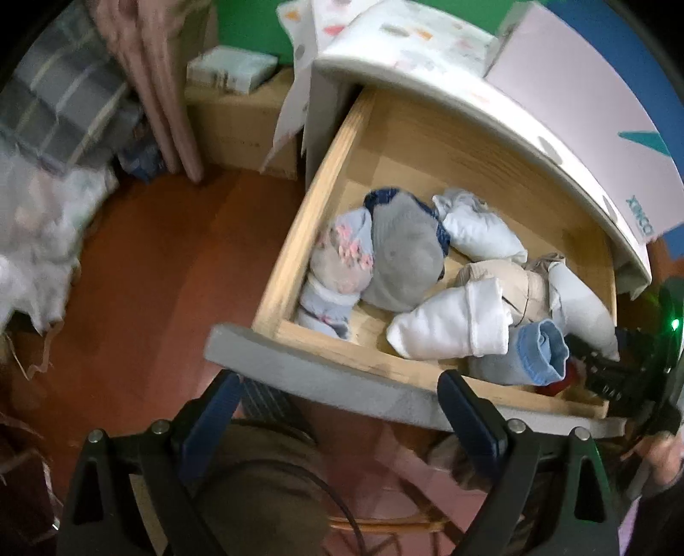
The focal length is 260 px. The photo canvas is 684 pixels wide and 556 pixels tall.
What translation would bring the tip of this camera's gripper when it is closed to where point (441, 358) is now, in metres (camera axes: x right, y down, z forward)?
(0.082, 0.015, 0.059)

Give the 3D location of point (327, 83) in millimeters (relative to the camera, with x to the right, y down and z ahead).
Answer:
(-8, -174, 166)

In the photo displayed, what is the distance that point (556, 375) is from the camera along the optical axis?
0.505ft

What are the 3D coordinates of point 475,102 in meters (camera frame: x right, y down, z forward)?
(0.111, -0.154, 0.148)

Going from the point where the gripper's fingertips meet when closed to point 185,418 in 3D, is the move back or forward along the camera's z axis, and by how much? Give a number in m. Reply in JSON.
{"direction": "back", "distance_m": 0.061}

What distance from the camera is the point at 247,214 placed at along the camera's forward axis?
2.001 feet

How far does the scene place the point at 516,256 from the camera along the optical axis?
0.24 m

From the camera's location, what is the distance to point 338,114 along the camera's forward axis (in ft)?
0.71

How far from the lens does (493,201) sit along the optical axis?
0.31m

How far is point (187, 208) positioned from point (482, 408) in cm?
74.0

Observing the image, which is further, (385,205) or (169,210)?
(169,210)

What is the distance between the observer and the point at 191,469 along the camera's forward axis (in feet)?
0.19

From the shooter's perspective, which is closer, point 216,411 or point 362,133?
point 216,411

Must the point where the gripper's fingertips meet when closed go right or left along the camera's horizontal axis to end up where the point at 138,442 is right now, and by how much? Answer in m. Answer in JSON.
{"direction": "left", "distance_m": 0.060}

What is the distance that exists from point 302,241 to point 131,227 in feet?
2.31

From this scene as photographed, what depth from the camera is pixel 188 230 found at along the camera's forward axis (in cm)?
58.2

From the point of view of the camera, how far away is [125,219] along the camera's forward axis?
1.858 feet

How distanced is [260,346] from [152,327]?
1.887 feet

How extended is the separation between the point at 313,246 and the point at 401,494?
0.64 meters

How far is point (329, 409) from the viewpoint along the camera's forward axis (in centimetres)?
53.4

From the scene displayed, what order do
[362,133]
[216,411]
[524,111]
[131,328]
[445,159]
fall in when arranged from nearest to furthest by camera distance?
1. [216,411]
2. [524,111]
3. [362,133]
4. [445,159]
5. [131,328]

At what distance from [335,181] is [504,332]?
174 millimetres

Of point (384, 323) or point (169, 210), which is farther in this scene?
point (169, 210)

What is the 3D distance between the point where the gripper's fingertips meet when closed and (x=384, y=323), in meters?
0.13

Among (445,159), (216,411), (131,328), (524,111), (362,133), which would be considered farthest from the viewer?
(131,328)

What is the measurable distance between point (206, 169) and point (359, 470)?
88.2 cm

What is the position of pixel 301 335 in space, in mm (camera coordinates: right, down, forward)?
(-23, 26, 161)
